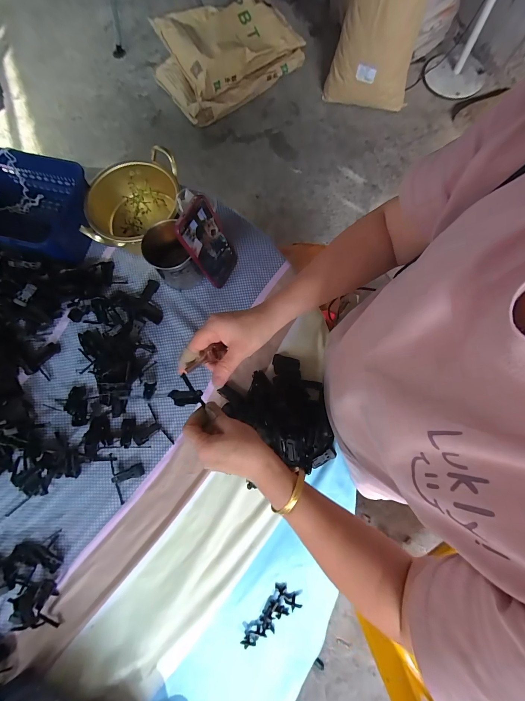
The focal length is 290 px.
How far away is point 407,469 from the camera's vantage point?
219 mm

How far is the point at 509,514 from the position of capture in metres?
0.156

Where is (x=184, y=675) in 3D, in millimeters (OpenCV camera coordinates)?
(-116, 483, 435)

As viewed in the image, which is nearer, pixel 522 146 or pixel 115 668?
pixel 522 146

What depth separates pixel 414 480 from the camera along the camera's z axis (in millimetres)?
214

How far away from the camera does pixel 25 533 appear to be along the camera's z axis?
48.4cm

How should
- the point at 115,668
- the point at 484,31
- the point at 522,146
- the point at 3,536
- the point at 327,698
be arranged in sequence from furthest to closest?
1. the point at 484,31
2. the point at 327,698
3. the point at 3,536
4. the point at 115,668
5. the point at 522,146

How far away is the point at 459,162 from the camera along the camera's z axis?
23.4 cm

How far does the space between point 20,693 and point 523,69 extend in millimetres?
3093

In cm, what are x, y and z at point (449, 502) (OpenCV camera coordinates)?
(11.8, 9.6, 18.5)

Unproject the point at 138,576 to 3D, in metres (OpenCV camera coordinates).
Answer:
(-0.196, 0.356, 0.461)

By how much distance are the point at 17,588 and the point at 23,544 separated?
0.191 ft

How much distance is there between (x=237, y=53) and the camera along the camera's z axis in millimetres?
1624

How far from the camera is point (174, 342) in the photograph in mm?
549

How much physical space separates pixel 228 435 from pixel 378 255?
279 mm

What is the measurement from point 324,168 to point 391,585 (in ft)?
5.986

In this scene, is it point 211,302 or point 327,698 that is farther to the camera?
point 327,698

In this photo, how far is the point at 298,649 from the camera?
0.439 m

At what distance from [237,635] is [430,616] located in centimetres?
37.3

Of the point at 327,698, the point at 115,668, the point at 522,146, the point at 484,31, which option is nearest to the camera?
the point at 522,146

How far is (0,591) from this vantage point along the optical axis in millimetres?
452

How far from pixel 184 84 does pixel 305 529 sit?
2.156 m
